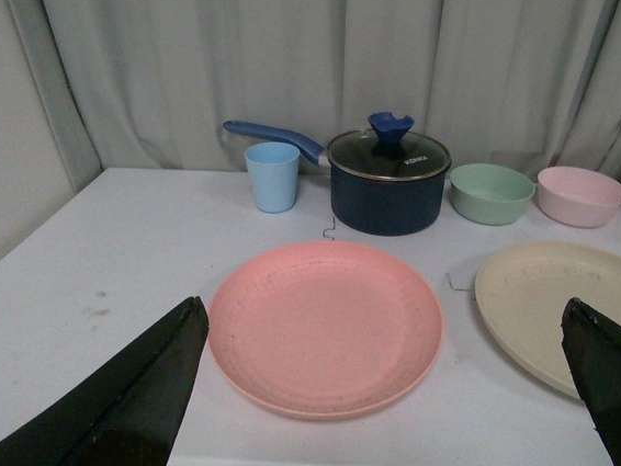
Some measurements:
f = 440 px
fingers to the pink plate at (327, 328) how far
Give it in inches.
14.0
